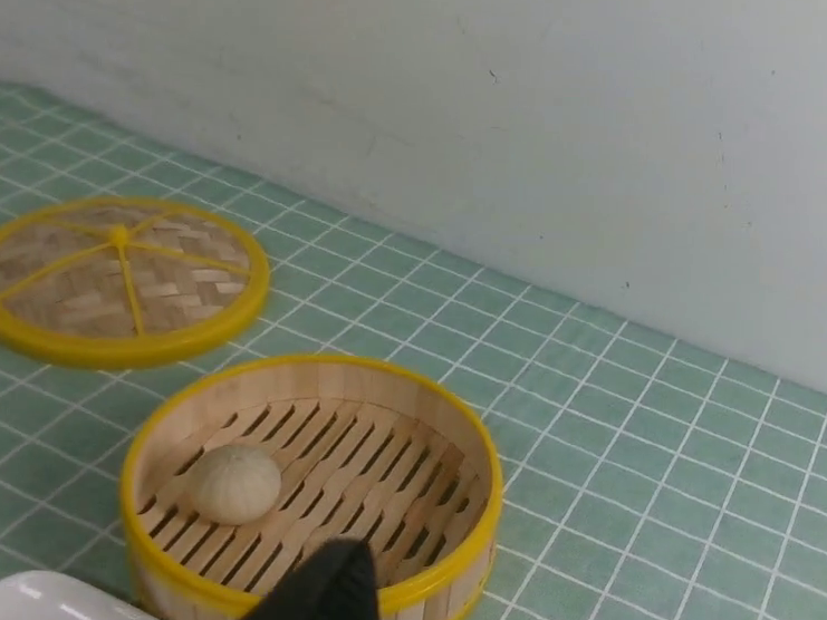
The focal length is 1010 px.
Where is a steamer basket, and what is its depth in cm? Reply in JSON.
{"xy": [378, 444], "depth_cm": 70.3}
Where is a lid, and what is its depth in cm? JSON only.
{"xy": [115, 282], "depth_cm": 79.4}
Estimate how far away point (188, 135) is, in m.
1.036
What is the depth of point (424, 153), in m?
0.928
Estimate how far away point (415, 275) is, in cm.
93.1
